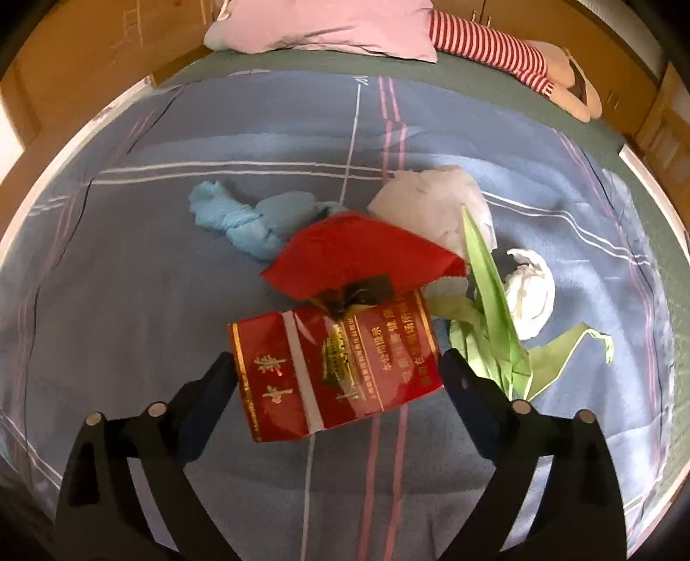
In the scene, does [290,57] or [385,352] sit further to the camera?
[290,57]

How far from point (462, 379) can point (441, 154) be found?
0.679 ft

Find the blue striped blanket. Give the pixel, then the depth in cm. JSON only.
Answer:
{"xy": [130, 280], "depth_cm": 14.6}

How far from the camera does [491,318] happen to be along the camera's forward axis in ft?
0.34

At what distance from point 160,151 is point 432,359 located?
313 mm

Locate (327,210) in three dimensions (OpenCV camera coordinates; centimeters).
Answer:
(-0.8, -3.8, 14.5)

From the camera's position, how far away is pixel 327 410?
100 millimetres

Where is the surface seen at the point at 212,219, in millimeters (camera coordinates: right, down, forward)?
(-84, -39, 155)

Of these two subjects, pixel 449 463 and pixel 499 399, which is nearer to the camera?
pixel 499 399

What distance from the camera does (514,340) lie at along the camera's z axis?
100 mm

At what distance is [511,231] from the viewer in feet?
0.58

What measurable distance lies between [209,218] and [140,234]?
7.4cm

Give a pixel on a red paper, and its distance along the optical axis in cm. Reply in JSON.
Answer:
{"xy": [362, 255], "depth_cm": 10.5}

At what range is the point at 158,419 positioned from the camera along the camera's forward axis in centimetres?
5.9

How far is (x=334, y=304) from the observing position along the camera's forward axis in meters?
0.10

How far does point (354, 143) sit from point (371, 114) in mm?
71

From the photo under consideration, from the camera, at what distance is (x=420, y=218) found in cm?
12.2

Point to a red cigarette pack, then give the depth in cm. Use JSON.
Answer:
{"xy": [337, 370], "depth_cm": 10.4}

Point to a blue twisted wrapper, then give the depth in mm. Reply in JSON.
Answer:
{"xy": [250, 220], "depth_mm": 145}

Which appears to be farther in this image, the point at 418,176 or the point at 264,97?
the point at 264,97

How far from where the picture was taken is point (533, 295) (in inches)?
4.88
